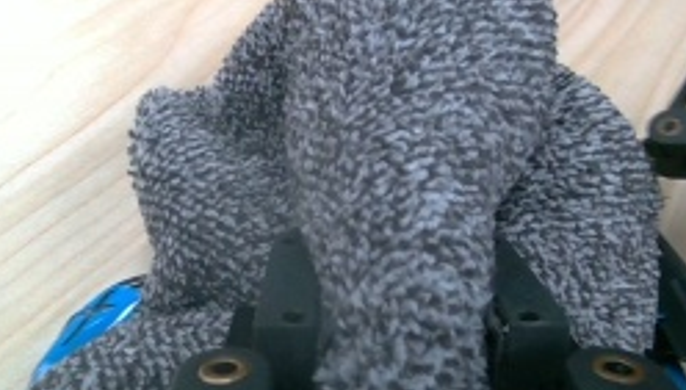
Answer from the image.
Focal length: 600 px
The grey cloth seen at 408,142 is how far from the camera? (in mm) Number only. 80
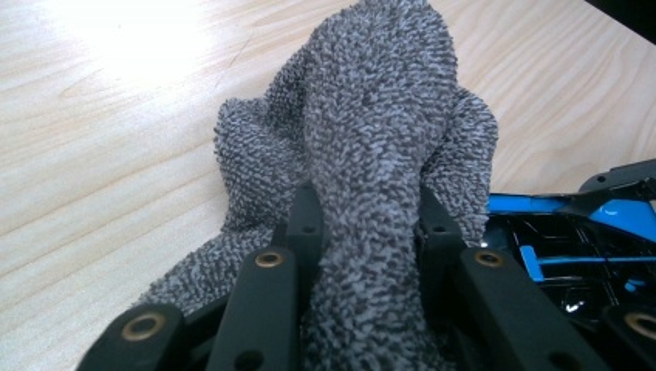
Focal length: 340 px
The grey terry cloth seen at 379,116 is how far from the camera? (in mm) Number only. 82
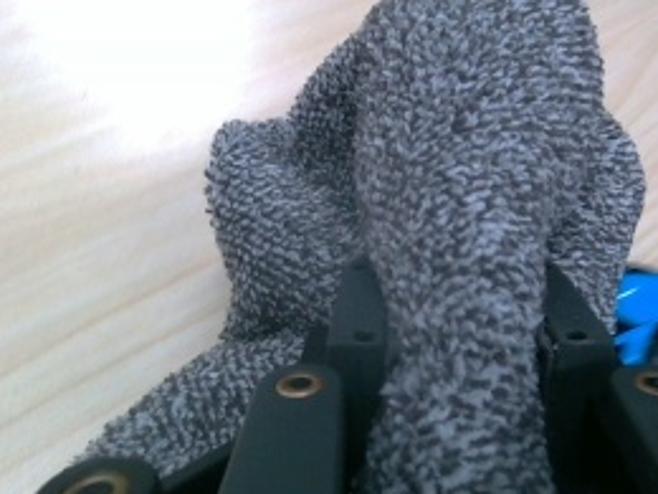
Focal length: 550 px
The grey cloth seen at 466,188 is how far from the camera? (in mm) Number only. 79
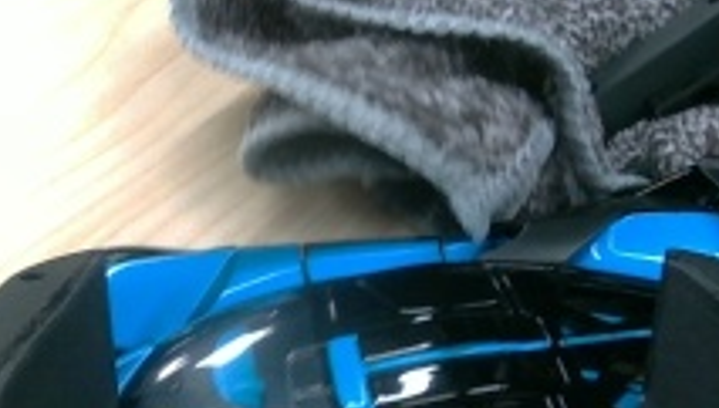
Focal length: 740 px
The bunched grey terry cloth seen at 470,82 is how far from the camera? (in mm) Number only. 134
